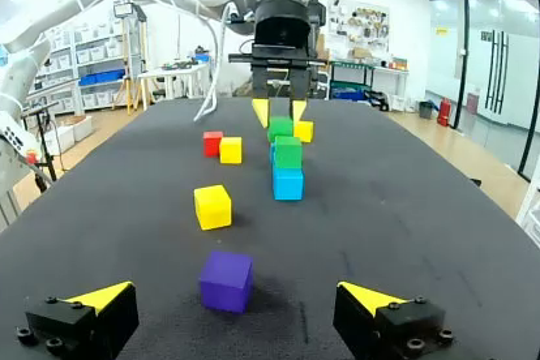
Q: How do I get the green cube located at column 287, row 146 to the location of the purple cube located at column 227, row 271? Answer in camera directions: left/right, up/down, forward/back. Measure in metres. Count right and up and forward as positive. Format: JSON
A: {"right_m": -0.06, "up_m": -0.10, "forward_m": -0.13}
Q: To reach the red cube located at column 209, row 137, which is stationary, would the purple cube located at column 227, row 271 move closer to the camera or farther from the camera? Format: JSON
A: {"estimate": "farther"}
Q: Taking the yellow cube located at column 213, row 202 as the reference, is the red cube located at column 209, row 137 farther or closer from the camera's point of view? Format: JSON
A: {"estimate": "farther"}
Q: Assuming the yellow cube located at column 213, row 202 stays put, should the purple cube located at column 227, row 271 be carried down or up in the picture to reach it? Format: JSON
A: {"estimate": "up"}
